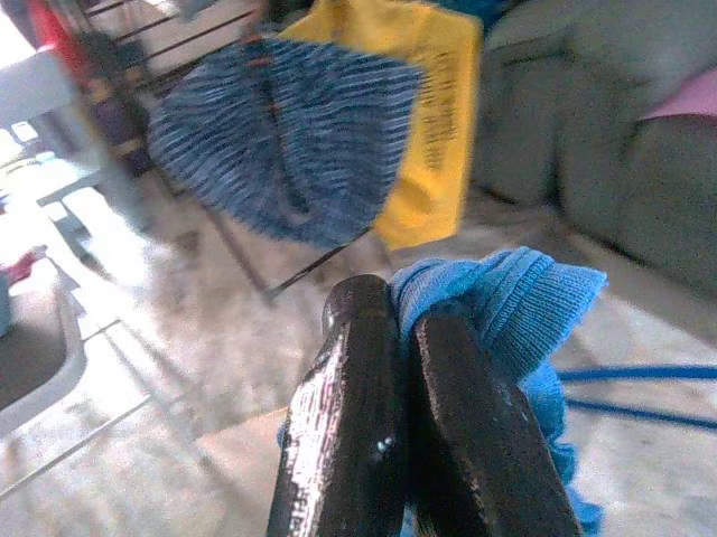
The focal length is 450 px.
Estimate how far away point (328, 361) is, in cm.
6.7
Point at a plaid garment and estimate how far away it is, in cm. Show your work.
Location: (289, 142)
Edge pixels: (161, 105), (398, 164)
Apparent size = √((398 - 161)² + (164 - 105)²) = 244 px
True size ≈ 36.9 cm
Depth = focal length · true size / apparent size = 450 · 36.9 / 244 = 68.1 cm
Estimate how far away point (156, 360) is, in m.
1.19
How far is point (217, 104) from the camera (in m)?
0.65
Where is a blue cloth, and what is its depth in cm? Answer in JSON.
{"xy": [523, 301], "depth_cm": 8.2}
